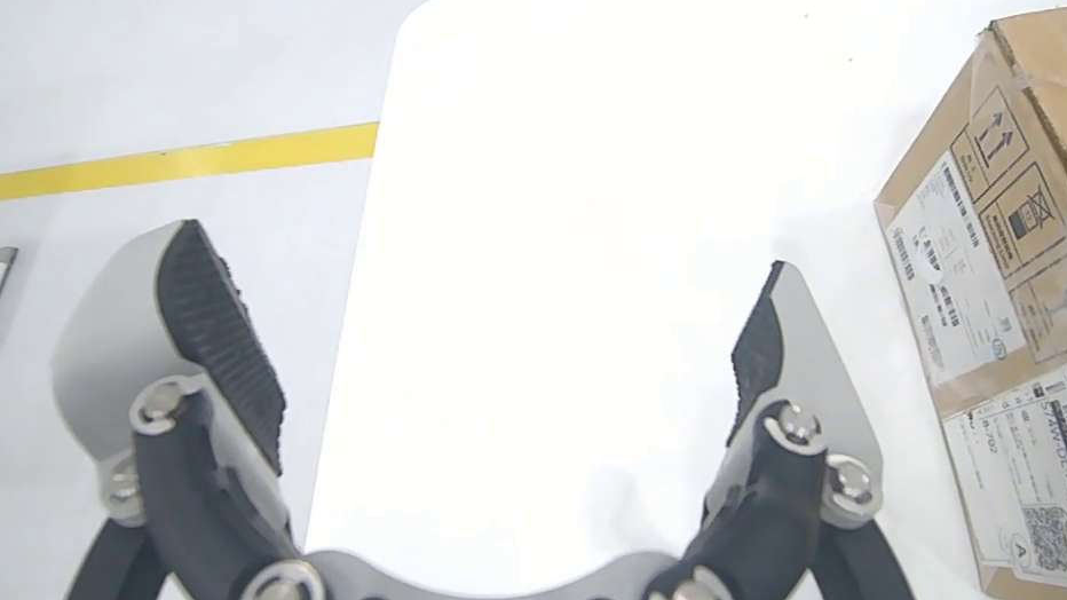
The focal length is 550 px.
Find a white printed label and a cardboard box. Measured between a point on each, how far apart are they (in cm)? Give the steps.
White printed label: pixel (963, 312), depth ≈ 26.6 cm
Cardboard box: pixel (1065, 215), depth ≈ 19.1 cm
Difference across the image ≈ 5.2 cm
Depth difference = 26.6 - 19.1 = 7.5 cm
Distance = √(difference across the image² + depth difference²) = √(5.2² + 7.5²) = 9.1 cm
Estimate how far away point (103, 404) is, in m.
0.087
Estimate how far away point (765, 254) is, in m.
0.368
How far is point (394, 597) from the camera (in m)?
0.063
